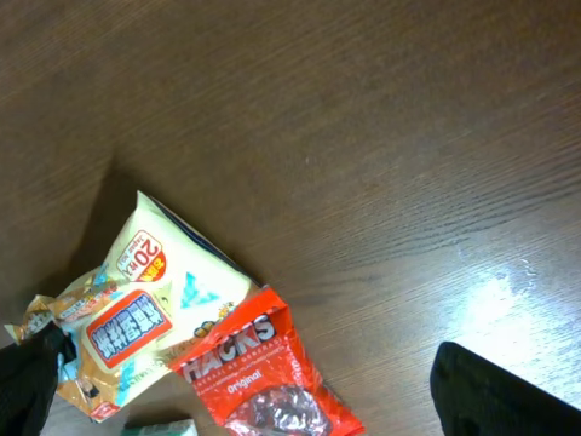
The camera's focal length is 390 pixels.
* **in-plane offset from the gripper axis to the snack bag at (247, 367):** 0.3 centimeters to the right and 16.8 centimeters down
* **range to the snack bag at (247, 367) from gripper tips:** 23.4 centimeters
